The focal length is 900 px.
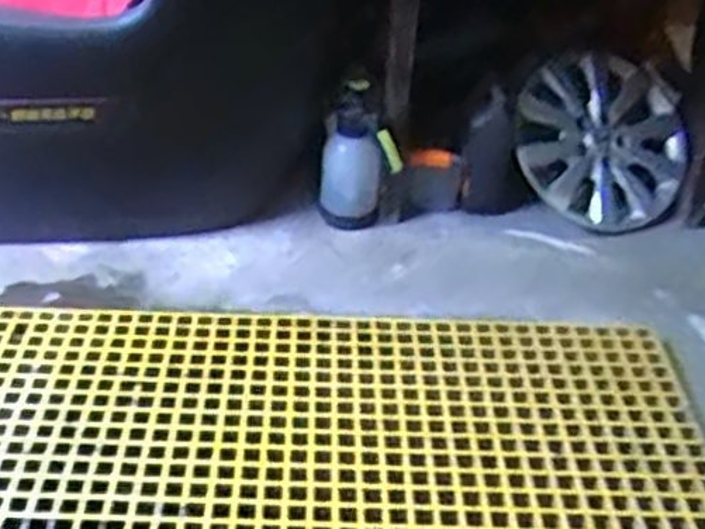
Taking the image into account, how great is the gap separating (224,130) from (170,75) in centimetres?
17.0

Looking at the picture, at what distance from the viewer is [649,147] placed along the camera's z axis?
199.7 centimetres

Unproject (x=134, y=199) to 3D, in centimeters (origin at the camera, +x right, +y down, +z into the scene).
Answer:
(-50.3, -15.1, 206.0)

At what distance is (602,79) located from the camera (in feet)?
6.522

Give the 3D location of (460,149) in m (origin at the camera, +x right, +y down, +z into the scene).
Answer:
(0.241, -0.255, 2.026)

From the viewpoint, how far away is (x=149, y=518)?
306mm

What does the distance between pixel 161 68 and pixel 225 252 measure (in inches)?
17.52

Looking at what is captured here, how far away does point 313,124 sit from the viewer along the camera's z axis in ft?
6.381

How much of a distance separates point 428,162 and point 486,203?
18.0 cm

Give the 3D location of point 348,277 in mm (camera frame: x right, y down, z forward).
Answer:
(-9, 29, 1936)

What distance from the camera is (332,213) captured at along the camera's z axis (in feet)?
6.735

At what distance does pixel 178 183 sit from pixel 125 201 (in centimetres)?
12.9

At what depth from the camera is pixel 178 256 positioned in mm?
1950

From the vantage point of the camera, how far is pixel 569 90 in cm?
201.5

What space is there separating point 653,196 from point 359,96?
69.3cm

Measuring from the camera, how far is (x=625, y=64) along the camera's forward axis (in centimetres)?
193.6

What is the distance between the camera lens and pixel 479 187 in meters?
2.023

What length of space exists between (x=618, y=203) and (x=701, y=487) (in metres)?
0.819
